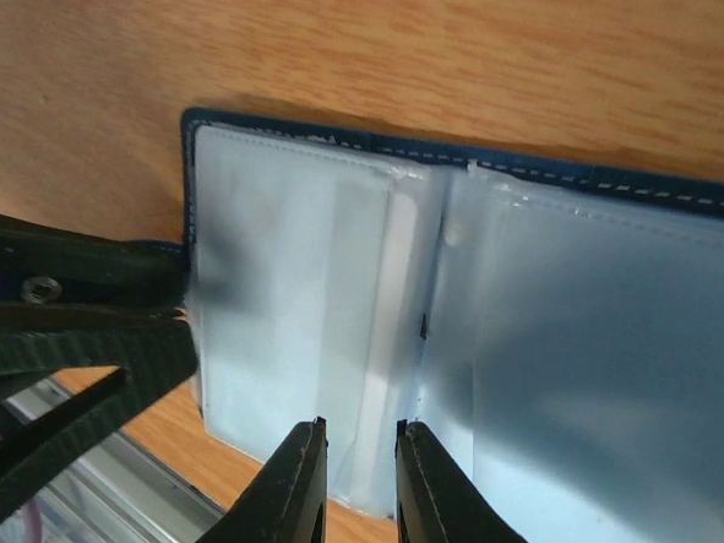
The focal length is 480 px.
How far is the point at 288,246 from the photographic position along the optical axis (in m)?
0.112

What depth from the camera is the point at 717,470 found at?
0.274 ft

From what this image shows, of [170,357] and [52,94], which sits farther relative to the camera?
[52,94]

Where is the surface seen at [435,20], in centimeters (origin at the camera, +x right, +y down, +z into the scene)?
(1.4, -4.8, 9.2)

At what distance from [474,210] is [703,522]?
7.1 centimetres

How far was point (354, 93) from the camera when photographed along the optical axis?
0.105 metres

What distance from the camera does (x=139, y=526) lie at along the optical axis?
0.217 m

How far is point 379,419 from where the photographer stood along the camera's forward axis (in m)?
0.115

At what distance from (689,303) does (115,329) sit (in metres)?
0.105

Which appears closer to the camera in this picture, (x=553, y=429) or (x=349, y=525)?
(x=553, y=429)

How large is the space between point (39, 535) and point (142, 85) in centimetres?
27.0

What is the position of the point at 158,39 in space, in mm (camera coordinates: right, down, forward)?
(-54, -62, 128)

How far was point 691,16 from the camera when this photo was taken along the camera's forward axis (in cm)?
7.4

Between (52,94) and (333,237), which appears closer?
(333,237)

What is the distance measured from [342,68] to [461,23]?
1.06 inches

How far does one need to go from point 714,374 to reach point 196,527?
206 millimetres

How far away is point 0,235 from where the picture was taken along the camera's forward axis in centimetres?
11.3

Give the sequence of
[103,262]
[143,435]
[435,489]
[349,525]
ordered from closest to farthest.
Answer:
1. [435,489]
2. [103,262]
3. [349,525]
4. [143,435]

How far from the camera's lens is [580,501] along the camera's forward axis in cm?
9.7

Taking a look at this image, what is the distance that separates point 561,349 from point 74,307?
99mm

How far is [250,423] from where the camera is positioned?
5.45 inches

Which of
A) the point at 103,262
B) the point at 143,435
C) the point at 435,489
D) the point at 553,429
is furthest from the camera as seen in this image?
the point at 143,435

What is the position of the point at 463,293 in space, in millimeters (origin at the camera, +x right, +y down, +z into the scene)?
(21, 4, 98)
